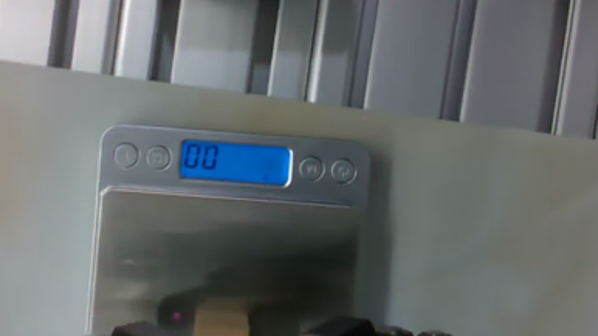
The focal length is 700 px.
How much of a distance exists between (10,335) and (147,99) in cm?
10.7

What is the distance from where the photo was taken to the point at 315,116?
277 mm

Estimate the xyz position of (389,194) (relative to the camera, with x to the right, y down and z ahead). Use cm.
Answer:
(3.6, 1.0, 28.2)

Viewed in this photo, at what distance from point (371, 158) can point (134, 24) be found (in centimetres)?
10.8

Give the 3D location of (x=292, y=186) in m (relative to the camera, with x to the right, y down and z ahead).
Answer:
(-0.003, 0.007, 0.268)

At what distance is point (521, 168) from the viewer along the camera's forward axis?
0.29 meters

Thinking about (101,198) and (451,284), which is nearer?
(101,198)

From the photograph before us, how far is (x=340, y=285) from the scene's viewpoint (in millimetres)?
272

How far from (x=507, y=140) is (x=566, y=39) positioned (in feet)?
0.16

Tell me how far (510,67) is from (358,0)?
0.07m

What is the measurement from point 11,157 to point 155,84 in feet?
0.21

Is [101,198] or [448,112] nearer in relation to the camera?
[101,198]

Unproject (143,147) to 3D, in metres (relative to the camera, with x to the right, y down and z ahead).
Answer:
(-0.059, -0.008, 0.262)

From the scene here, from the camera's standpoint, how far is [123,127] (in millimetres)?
262

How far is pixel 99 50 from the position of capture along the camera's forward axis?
271mm

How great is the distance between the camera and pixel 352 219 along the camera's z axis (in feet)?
0.89

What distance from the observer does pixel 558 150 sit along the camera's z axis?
0.945 ft

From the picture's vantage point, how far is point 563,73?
11.37 inches

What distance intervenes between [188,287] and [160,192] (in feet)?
0.12

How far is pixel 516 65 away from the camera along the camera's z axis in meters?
0.29
